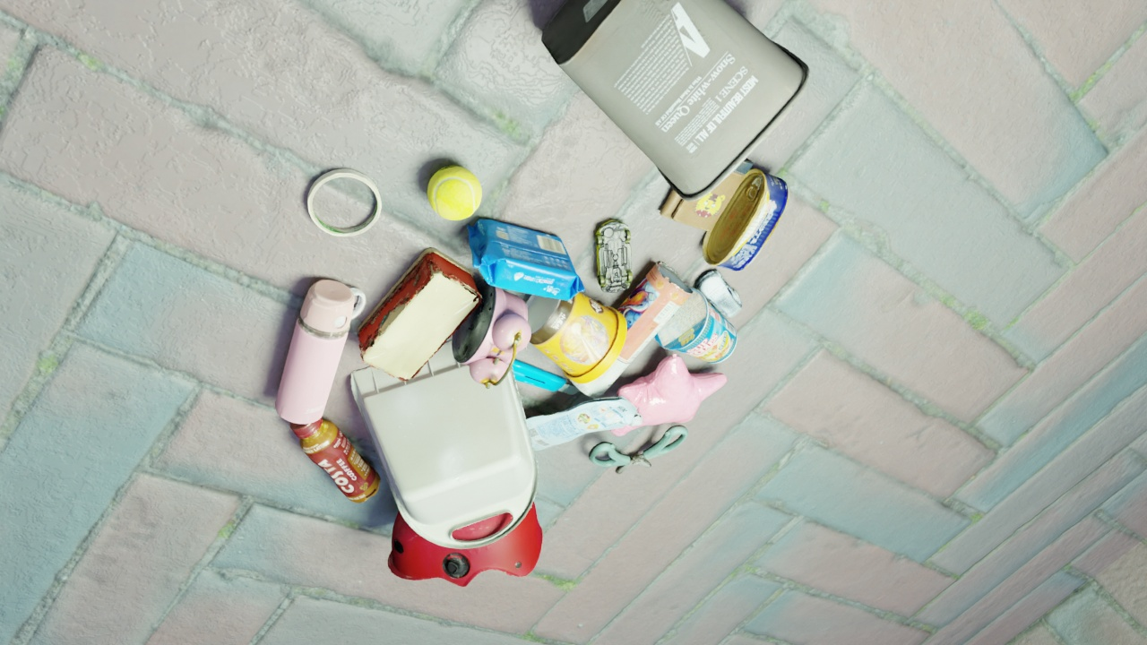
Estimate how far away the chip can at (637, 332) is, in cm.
120.3
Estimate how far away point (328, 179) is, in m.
0.984
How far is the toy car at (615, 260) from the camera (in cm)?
113.9
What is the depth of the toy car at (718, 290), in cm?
123.8
